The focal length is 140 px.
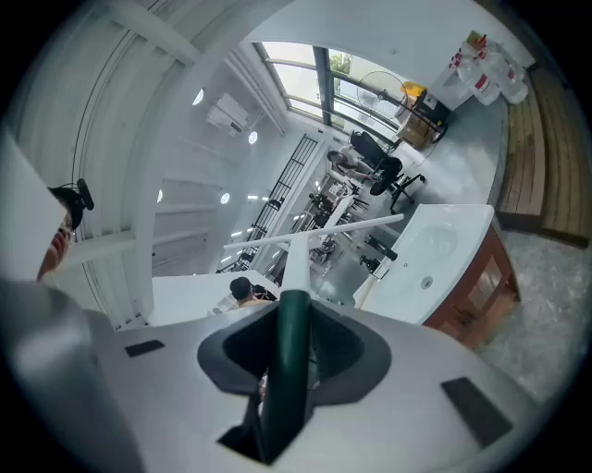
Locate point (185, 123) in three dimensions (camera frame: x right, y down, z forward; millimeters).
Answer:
(-3016, -3055, 2603)

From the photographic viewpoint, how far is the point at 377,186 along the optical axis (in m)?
1.674

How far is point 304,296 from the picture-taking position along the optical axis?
0.329ft

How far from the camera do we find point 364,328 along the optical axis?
0.060 metres

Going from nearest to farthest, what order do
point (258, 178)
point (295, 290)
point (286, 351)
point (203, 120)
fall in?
point (286, 351), point (295, 290), point (203, 120), point (258, 178)

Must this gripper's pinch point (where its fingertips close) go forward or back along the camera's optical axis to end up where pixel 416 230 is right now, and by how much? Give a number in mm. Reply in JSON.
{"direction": "forward", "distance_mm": 406}

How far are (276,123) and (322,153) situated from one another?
7.492 ft

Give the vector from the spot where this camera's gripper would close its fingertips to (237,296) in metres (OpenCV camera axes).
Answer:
(-0.523, 0.515, 1.053)

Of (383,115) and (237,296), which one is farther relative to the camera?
(383,115)

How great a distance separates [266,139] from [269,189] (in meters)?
2.286

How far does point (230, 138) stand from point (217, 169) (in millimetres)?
1207

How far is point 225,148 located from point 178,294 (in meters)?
4.731

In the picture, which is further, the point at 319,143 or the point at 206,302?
the point at 319,143

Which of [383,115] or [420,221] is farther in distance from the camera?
[383,115]

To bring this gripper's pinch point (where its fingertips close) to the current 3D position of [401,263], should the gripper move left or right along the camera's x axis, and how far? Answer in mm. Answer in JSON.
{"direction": "right", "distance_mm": 476}

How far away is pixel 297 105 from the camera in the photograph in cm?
402.8

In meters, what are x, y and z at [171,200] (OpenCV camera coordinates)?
(-3.899, -1.080, 3.477)

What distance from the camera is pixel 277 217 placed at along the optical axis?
6.010 m

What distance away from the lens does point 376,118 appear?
2.645 metres

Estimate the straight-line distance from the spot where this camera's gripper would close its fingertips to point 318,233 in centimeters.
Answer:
8.2

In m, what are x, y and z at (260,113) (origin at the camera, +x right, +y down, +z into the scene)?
(-1.318, -4.595, 4.212)

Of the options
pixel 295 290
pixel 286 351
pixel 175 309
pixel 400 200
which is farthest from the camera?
pixel 175 309

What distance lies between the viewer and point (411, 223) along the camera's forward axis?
56.4 cm

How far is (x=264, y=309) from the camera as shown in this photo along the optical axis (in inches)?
3.35

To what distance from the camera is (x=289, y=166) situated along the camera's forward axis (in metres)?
5.830

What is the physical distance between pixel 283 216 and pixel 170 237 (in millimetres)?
4485

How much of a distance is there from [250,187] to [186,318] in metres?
5.461
